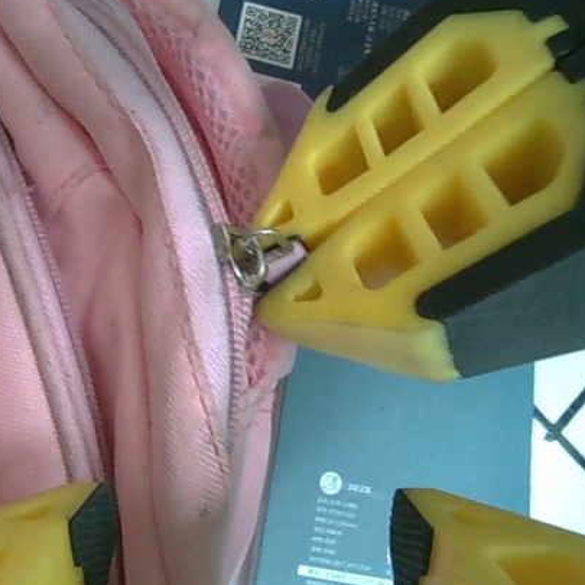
Which side of the teal notebook near (x=405, y=462) is its far side from the gripper, left or right, as the camera sees it? -> right
Suppose the photo is turned upside down. Does the dark blue book near (x=318, y=15) end up nearer the bottom than the teal notebook near (x=405, y=462)? -> yes
Trimming the image upward from its lower edge, which of the teal notebook near (x=405, y=462) or the dark blue book near (x=318, y=15) is the last to be trimmed off? -> the dark blue book
